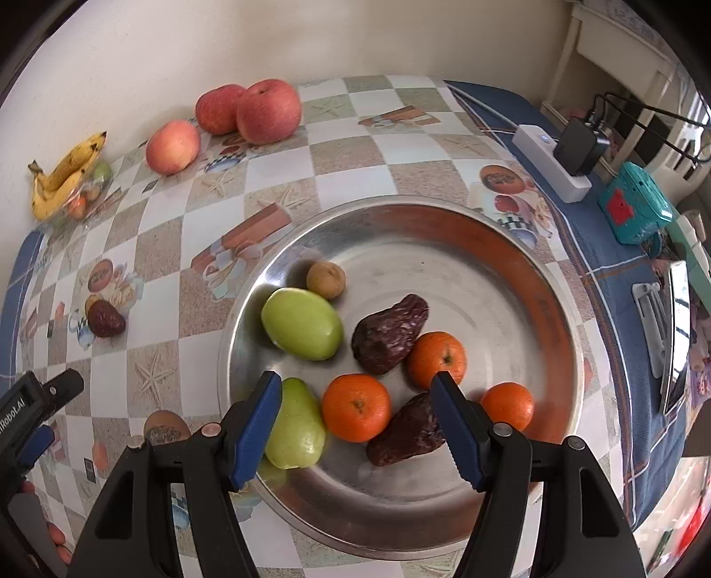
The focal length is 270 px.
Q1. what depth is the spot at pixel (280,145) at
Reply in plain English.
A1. Depth: 24.9 centimeters.

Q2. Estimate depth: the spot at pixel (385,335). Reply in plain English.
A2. That's 13.8 centimeters.

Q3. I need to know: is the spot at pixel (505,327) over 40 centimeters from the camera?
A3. No

